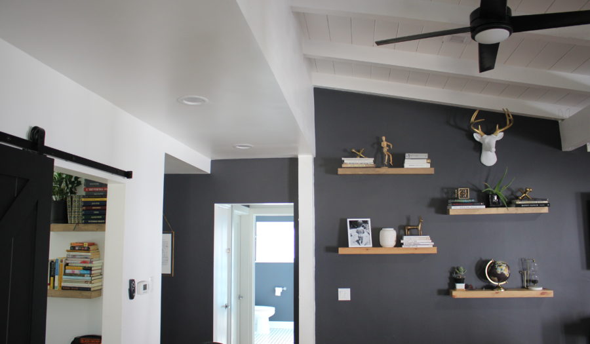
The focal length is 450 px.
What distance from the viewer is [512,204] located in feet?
13.1

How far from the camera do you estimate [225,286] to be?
5.00 metres

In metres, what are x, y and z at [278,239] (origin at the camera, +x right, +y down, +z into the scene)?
(-0.28, 1.18, 7.88)

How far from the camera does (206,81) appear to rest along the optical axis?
229 centimetres

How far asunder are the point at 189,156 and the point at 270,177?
90cm

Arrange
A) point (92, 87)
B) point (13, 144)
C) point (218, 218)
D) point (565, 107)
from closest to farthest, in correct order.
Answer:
point (13, 144) < point (92, 87) < point (565, 107) < point (218, 218)

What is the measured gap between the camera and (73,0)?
150 centimetres

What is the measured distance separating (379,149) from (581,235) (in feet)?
6.36

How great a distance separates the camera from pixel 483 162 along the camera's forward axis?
4.16m

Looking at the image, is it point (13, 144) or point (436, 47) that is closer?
point (13, 144)

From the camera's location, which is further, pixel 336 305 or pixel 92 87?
pixel 336 305

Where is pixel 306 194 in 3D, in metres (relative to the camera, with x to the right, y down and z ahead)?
(0.11, 0.21, 4.21)

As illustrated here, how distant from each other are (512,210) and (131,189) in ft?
10.3

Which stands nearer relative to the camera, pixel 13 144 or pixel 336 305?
pixel 13 144

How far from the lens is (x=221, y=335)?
4.77 meters

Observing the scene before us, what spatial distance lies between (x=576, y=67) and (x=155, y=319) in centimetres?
352

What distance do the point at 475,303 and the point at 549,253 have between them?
0.79m

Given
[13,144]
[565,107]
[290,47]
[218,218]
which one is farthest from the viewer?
[218,218]

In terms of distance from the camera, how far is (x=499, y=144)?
4.20 meters

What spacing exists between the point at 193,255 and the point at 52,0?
3410 mm

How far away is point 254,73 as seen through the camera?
217cm

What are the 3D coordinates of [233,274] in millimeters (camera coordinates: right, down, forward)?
(-717, 1205, 5289)

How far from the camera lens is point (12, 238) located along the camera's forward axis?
5.87ft
